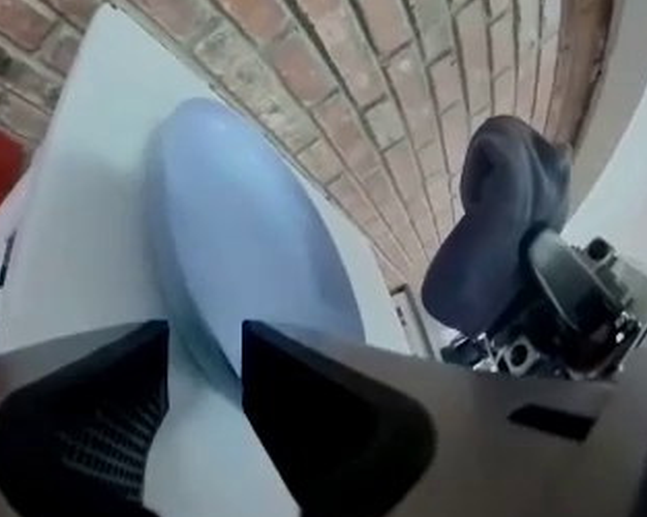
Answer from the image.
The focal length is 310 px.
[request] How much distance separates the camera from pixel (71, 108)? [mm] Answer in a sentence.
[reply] The camera is separated from pixel (71, 108) by 109mm.
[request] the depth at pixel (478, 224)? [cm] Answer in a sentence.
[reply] Pixel (478, 224) sits 20.0cm from the camera.
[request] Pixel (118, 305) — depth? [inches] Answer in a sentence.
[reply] Pixel (118, 305) sits 4.4in from the camera.
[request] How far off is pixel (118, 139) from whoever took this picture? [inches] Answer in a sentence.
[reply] Relative to the camera, pixel (118, 139) sits at a depth of 5.4in.
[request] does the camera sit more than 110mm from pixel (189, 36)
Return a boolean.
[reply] true
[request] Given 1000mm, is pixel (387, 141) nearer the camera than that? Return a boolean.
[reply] true
